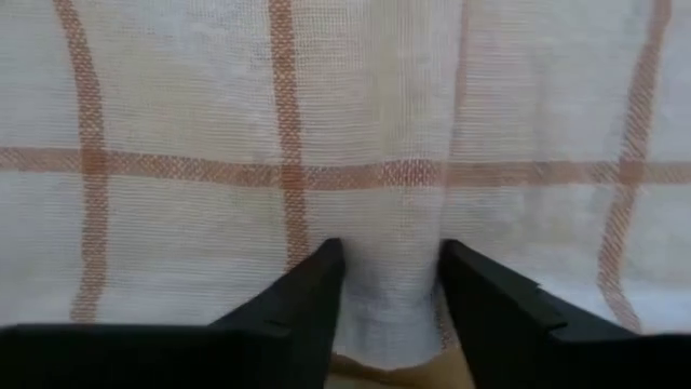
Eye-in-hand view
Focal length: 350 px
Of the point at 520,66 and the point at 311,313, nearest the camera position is the point at 311,313.
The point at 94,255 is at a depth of 113 mm.
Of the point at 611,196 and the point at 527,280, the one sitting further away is the point at 611,196.
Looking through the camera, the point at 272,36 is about 101 mm away.
